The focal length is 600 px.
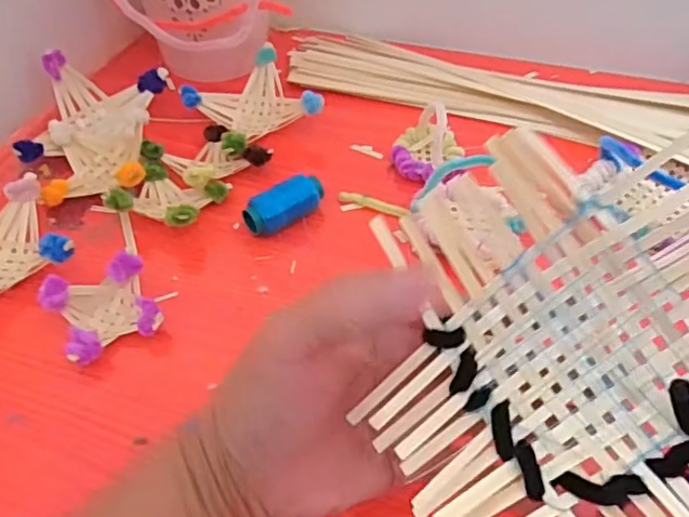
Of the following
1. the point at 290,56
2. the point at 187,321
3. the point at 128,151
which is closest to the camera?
the point at 187,321

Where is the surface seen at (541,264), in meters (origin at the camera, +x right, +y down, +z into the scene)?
(0.076, 0.002, 0.233)

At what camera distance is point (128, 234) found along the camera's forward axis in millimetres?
403

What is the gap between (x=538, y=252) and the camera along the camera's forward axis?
0.761 feet

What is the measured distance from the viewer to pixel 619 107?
18.97 inches

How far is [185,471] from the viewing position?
0.219 metres

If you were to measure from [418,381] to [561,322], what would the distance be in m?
0.061

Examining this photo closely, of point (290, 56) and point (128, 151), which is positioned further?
point (290, 56)

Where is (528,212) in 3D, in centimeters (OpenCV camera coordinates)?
(7.0, -1.7, 22.9)

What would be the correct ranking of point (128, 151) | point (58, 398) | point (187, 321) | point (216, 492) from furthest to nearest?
1. point (128, 151)
2. point (187, 321)
3. point (58, 398)
4. point (216, 492)

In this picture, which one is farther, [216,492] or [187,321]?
[187,321]

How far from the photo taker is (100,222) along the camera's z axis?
409mm

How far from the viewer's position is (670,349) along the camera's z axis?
0.224 metres

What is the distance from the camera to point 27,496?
290 mm

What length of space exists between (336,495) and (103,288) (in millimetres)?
200

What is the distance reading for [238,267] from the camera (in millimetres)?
382

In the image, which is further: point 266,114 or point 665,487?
point 266,114

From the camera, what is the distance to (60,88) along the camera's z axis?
45.4 cm

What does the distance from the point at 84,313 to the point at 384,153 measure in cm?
23.9

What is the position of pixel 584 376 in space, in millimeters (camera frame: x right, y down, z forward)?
(92, 46, 233)

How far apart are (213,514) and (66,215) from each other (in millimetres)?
271

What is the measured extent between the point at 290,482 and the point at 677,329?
155 mm

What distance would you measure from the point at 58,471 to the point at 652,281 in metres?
0.280
